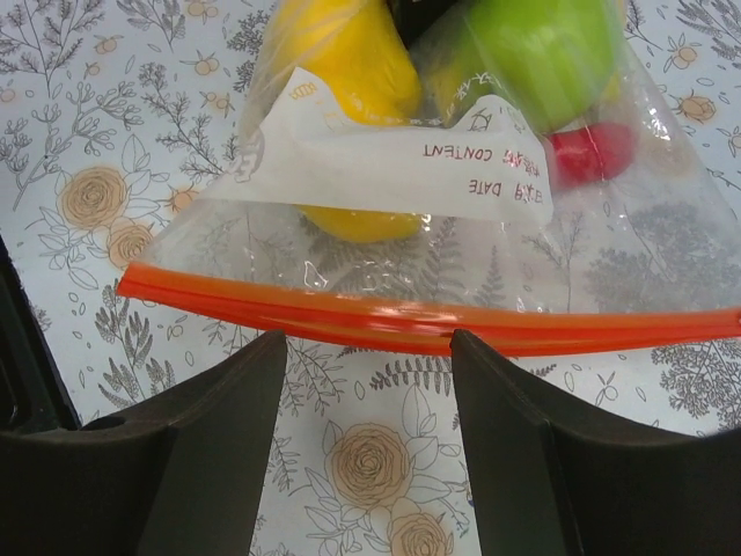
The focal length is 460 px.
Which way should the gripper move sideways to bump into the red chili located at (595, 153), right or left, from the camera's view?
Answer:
right
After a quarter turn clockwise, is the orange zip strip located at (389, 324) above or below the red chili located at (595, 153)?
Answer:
above
